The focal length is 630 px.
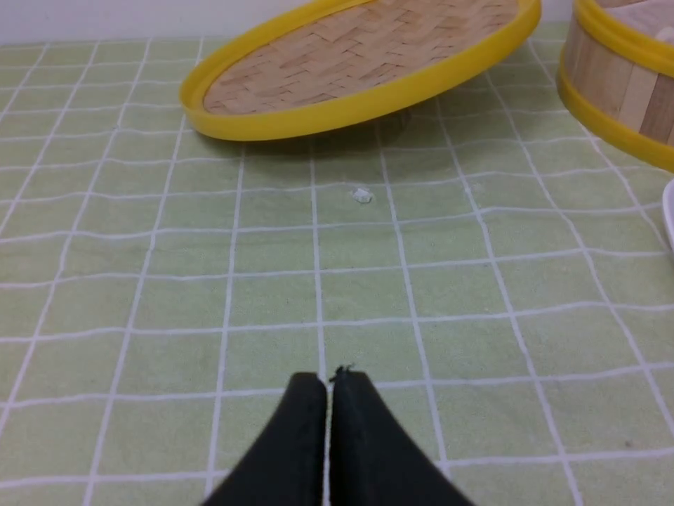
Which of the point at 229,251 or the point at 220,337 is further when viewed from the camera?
the point at 229,251

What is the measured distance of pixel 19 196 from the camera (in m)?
0.40

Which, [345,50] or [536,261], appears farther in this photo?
[345,50]

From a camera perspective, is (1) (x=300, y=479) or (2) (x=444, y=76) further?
(2) (x=444, y=76)

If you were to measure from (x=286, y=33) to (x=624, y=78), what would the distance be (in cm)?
27.5

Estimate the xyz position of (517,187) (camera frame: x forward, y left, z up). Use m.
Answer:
(0.396, -0.111, 0.040)

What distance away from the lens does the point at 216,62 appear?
0.51 meters

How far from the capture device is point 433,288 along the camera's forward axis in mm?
332

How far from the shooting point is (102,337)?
30.9 cm

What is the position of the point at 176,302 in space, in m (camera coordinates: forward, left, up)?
(0.327, 0.083, -0.026)

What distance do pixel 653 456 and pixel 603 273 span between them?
0.349 feet

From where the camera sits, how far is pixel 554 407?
0.28m

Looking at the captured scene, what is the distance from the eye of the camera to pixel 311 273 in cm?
34.1

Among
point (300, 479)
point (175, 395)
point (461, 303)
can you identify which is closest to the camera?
point (300, 479)

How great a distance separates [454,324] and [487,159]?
0.15m

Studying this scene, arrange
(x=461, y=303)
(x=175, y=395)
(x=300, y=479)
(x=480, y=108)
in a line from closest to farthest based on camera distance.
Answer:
1. (x=300, y=479)
2. (x=175, y=395)
3. (x=461, y=303)
4. (x=480, y=108)

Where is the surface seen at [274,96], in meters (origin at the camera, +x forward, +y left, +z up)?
(0.469, 0.047, 0.116)

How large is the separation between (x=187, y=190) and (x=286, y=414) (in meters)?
0.32

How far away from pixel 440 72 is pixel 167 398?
222 millimetres

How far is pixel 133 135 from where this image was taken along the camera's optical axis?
455mm

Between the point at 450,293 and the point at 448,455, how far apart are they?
9.4cm

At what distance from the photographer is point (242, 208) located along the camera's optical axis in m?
0.39

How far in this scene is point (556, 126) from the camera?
1.474 feet
